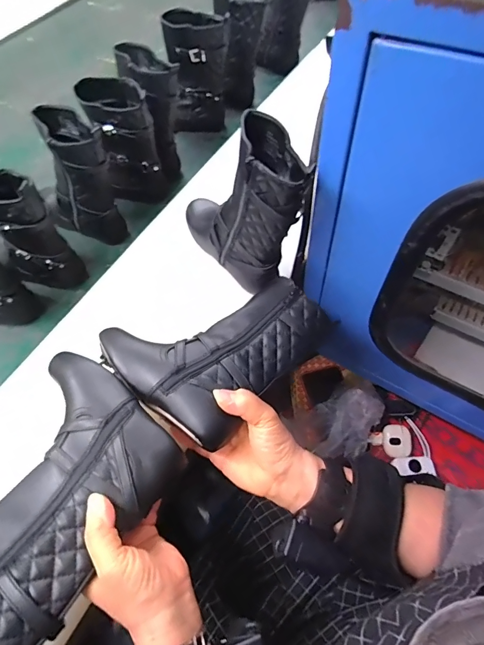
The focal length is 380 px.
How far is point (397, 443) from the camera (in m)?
0.635
